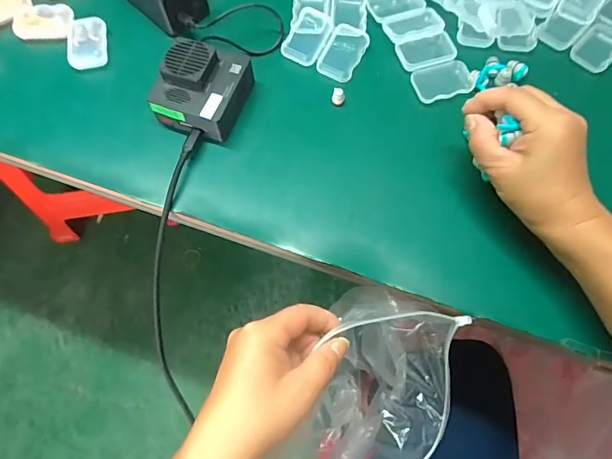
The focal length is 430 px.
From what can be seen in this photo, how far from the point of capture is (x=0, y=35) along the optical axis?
45.6 cm

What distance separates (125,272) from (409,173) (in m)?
0.93

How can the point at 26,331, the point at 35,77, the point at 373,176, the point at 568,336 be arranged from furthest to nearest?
1. the point at 26,331
2. the point at 35,77
3. the point at 373,176
4. the point at 568,336

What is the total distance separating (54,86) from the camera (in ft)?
1.40

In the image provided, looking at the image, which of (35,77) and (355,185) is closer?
(355,185)

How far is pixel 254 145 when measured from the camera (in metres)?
0.41

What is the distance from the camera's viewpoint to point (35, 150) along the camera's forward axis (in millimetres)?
407

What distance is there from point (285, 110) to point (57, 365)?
954mm

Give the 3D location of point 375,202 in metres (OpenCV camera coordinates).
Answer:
(0.060, -0.024, 0.374)

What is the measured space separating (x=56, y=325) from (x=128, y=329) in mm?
181

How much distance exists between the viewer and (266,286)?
44.27 inches

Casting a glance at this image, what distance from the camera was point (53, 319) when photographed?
3.589 ft

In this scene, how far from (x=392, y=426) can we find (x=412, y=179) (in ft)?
0.67

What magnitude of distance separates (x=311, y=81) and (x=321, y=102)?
0.03 m

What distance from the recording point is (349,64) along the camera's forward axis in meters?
0.43

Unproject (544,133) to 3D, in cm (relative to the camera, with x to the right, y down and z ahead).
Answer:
(16.2, -6.5, 29.4)

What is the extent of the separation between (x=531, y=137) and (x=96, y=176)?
1.185 ft

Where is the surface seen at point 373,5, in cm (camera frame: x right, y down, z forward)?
(7.1, -23.7, 45.8)

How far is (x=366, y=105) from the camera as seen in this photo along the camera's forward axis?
1.364 ft

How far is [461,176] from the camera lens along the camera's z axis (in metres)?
0.38

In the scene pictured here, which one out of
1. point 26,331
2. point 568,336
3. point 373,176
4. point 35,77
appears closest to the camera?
point 568,336

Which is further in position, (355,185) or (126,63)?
(126,63)

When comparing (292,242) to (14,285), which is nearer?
(292,242)
